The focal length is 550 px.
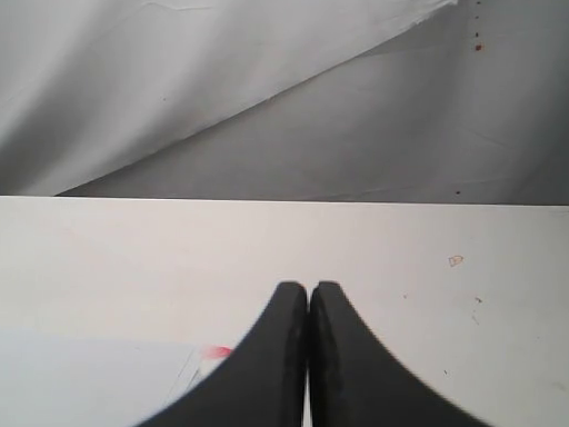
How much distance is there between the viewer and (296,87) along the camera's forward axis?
908 mm

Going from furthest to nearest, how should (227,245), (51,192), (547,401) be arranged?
(51,192) > (227,245) > (547,401)

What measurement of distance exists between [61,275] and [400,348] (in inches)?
14.16

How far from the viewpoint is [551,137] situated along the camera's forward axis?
2.806 ft

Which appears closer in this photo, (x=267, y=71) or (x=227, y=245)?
(x=227, y=245)

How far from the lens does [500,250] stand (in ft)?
1.802

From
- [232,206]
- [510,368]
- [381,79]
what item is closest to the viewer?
[510,368]

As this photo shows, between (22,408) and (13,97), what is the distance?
76.2 centimetres

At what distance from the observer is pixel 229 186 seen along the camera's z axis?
102.6cm

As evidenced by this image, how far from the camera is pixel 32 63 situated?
0.976 metres

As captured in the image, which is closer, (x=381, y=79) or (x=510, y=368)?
(x=510, y=368)

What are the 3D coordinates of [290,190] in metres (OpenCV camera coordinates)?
(0.011, -0.042, 1.003)

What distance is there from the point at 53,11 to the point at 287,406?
1.004 m

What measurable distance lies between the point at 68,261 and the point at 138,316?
153 mm

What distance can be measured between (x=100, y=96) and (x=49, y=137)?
0.147 meters

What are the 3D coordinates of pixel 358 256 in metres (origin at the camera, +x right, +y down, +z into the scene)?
(0.077, 0.044, 0.567)

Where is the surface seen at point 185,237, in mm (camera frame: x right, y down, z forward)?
(-116, 28, 643)

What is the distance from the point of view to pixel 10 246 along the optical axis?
65.5cm

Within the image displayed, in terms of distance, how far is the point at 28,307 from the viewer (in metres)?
0.534

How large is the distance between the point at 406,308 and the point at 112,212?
0.417 meters

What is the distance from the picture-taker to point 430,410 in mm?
68

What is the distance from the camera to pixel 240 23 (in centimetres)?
86.8

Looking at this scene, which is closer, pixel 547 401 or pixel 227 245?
pixel 547 401
